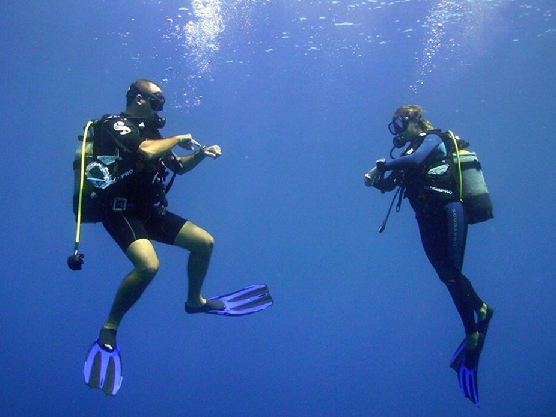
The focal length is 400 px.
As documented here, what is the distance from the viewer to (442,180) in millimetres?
5431

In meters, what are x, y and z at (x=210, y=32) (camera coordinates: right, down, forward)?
(-2.42, -6.30, 14.07)

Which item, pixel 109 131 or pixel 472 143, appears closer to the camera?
pixel 109 131

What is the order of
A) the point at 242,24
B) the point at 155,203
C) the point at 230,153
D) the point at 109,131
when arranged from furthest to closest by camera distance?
the point at 230,153 → the point at 242,24 → the point at 155,203 → the point at 109,131

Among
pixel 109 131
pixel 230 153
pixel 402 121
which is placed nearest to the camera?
pixel 109 131

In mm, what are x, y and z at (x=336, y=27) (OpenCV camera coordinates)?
(2213, -6868, 15132)

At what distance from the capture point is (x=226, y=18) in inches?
538

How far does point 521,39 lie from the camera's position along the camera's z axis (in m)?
18.3

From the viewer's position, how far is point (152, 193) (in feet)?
15.7

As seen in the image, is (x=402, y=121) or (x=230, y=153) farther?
(x=230, y=153)

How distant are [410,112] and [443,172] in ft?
3.61

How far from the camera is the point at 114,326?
4378 millimetres

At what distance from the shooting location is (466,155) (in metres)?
5.62

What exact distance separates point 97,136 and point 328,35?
527 inches

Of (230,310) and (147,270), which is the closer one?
(147,270)

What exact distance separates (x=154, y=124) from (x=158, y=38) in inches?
432

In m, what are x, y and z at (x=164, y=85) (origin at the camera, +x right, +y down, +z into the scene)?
(-4.49, -4.90, 15.53)

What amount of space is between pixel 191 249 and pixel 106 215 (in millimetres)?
1147

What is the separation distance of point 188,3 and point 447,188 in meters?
10.7

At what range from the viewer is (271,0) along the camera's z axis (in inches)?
528

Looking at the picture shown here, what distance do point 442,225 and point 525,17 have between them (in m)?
15.4

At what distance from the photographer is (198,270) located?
5221mm

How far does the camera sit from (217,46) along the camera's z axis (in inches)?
599
